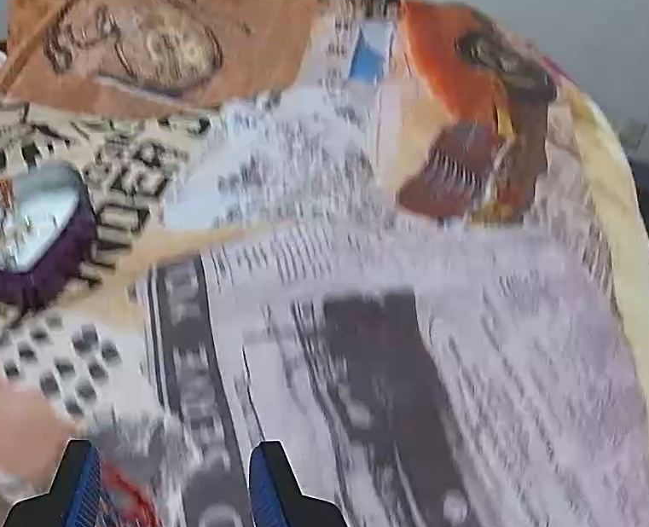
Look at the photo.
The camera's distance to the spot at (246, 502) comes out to eighteen centimetres.
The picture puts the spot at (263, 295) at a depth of twenty-six centimetres.
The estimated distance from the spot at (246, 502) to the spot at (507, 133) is fifty centimetres.
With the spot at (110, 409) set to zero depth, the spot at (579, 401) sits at seven centimetres.
